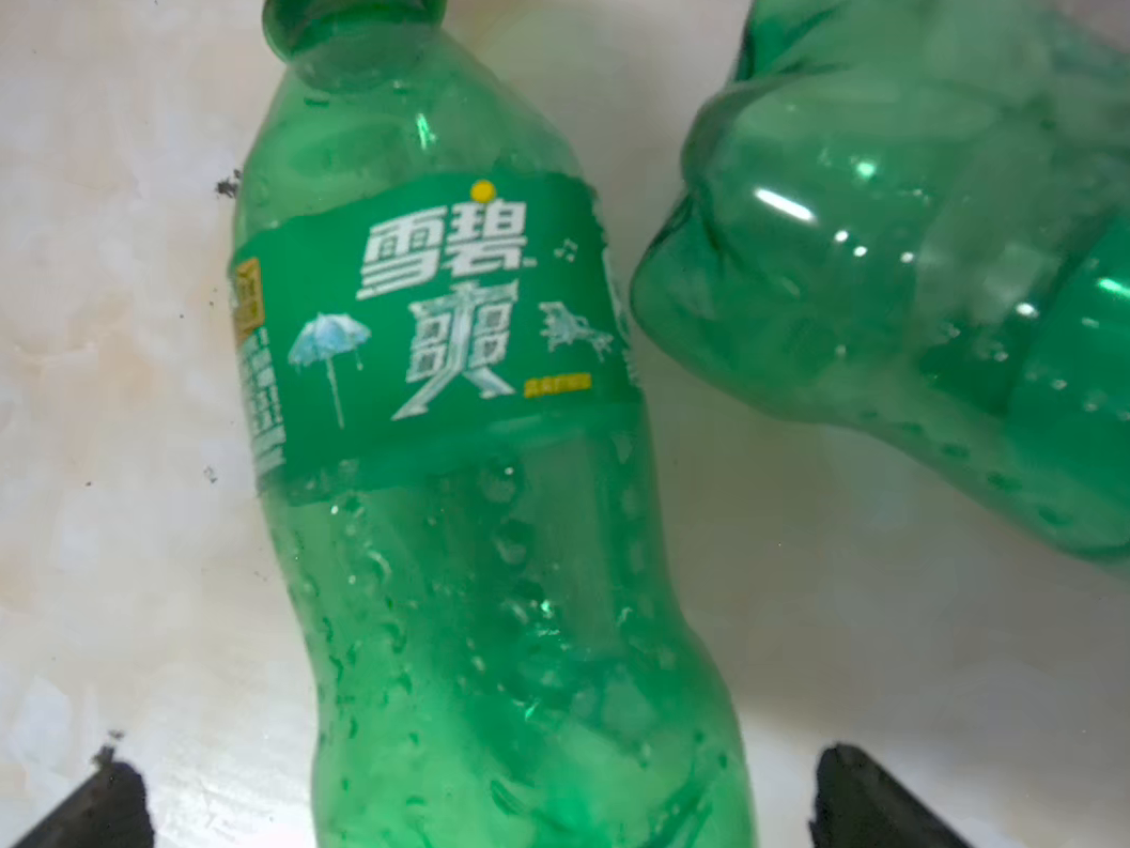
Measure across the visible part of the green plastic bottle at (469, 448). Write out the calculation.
Real size ≈ 5.2 cm
Edge pixels: (261, 483), (645, 420)
Apparent size = √((645 - 261)² + (483 - 420)²) = 389 px
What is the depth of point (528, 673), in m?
0.086
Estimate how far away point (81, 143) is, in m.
0.168
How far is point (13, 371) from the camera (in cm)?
16.7
